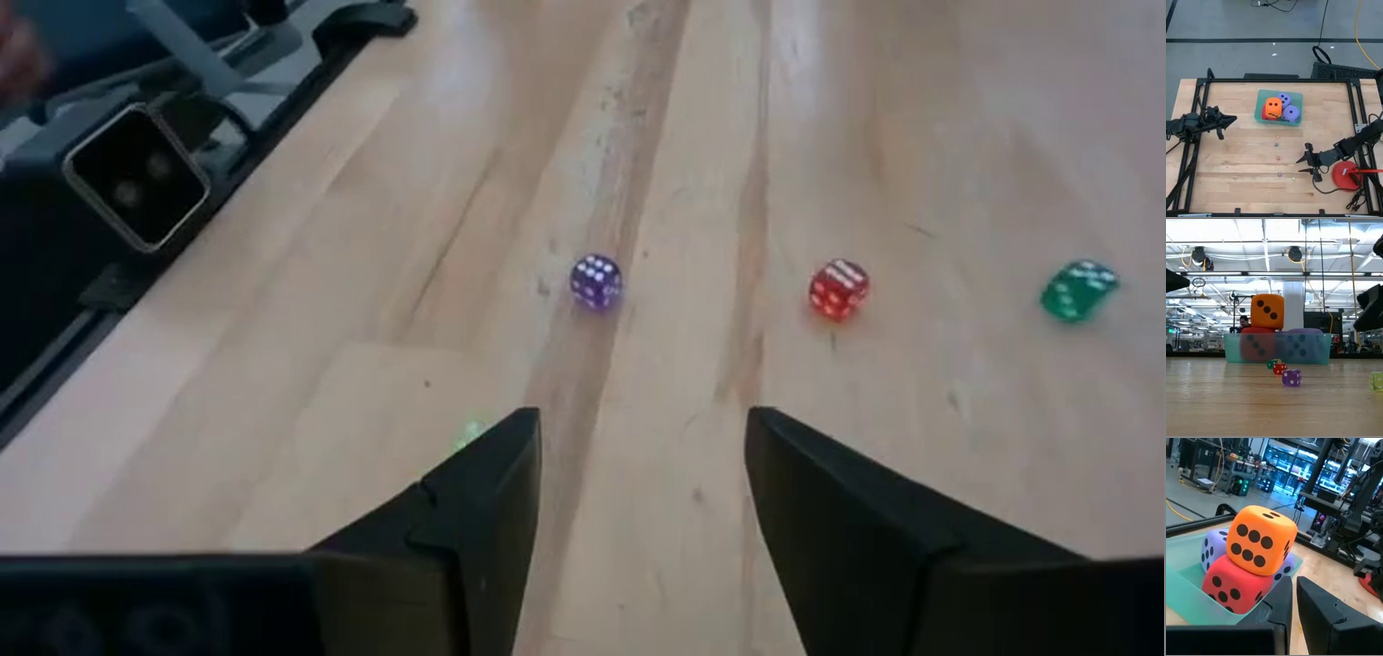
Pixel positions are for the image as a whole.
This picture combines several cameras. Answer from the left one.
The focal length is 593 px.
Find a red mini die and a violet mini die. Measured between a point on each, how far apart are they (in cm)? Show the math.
Red mini die: at (837, 288), depth: about 19.1 cm
Violet mini die: at (595, 283), depth: about 19.9 cm
Gap in the image plane: about 7.8 cm
Depth gap = 19.9 - 19.1 = 0.8 cm
Total distance = sqrt(gap in the image plane^2 + depth gap^2) = sqrt(7.8^2 + 0.8^2) = 7.8 cm
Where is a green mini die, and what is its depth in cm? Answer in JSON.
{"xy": [1081, 290], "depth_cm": 18.2}
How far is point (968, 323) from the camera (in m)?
0.192
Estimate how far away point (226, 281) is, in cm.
23.1
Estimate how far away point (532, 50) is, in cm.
32.8
